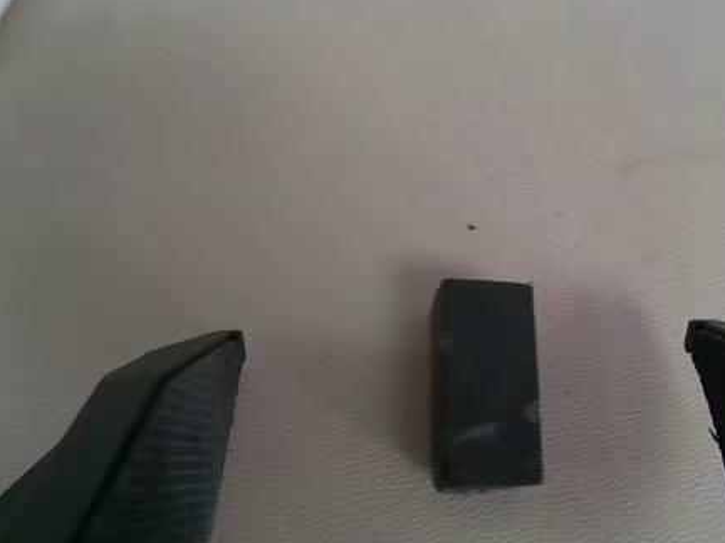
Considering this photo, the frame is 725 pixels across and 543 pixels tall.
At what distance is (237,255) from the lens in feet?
0.382

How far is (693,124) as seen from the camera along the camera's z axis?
0.129 m

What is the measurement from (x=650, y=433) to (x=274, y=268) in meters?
0.068

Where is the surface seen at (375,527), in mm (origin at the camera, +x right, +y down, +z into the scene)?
(2, 39, 99)

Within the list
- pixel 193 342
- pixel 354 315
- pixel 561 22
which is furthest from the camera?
pixel 561 22

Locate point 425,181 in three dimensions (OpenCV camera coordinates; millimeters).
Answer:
(12, -17, 124)

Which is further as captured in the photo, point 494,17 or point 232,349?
point 494,17

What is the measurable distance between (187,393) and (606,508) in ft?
0.215

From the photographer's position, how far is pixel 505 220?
12.0 centimetres

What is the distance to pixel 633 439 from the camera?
0.336 feet

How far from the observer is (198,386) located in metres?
0.082

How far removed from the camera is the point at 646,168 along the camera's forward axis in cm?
12.5

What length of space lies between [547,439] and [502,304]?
23mm

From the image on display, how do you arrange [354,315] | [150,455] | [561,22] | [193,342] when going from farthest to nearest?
[561,22] > [354,315] > [193,342] > [150,455]

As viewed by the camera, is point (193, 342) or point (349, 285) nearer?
point (193, 342)

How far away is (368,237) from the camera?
11.9cm

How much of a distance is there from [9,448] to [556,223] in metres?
0.097

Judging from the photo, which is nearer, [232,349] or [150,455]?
[150,455]

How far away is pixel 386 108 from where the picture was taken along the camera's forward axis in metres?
0.130

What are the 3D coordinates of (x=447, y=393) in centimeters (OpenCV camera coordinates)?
(1.3, 1.8, 9.6)

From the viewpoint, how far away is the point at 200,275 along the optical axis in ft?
0.375

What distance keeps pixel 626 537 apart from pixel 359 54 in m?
0.101
